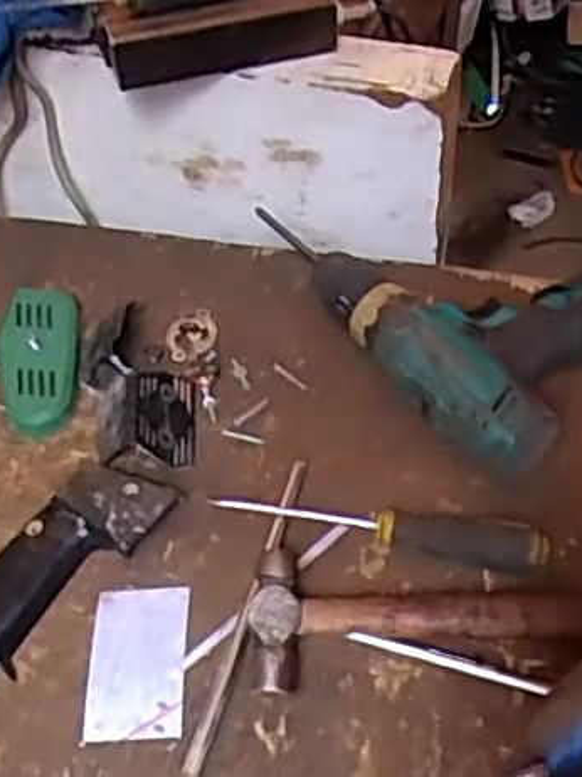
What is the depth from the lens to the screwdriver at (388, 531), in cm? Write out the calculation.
Edge pixels: (210, 503), (549, 552)
Physical size parallel to the image plane ≈ 19.5 cm
Apparent size = √((549 - 210)² + (552 - 503)²) = 343 px
Focal length ≈ 990 px
Depth = focal length × physical size / apparent size = 990 × 19.5 / 343 = 56.3 cm
